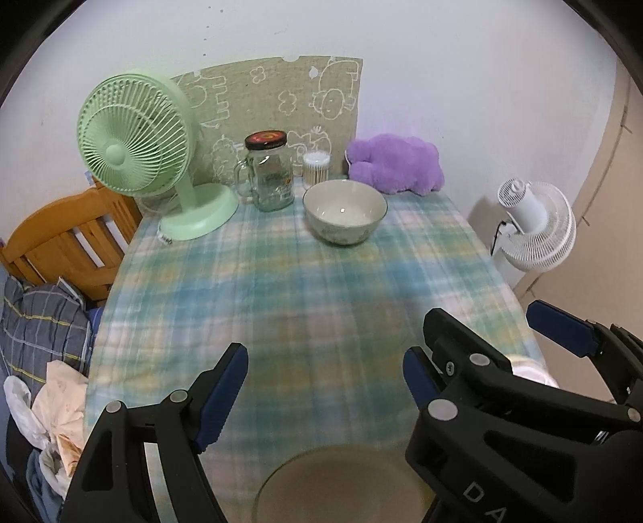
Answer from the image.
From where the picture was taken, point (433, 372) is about 8.3 cm away.
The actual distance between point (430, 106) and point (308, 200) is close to 38.8 cm.
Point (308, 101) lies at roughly 40.2 cm from the camera.
